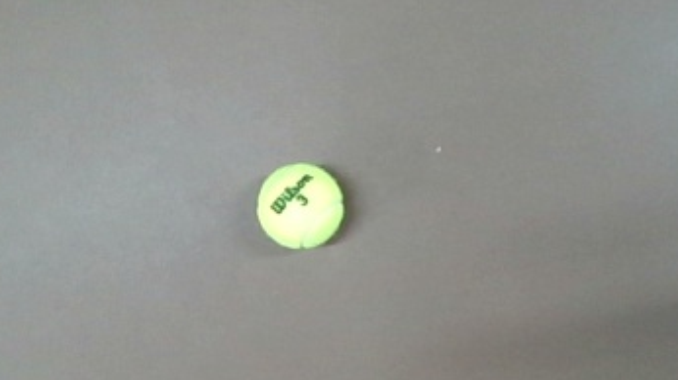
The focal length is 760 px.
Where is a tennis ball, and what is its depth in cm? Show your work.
Location: (298, 200)
Edges: (257, 205), (341, 205)
Size in pixels = 341 - 257 = 84 px
Real size: about 6.6 cm
Distance from the camera = focal length * real size / size in pixels = 760 * 6.6 / 84 = 59.7 cm
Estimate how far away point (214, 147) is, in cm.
64.5
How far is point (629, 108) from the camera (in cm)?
62.0
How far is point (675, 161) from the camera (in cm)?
62.4
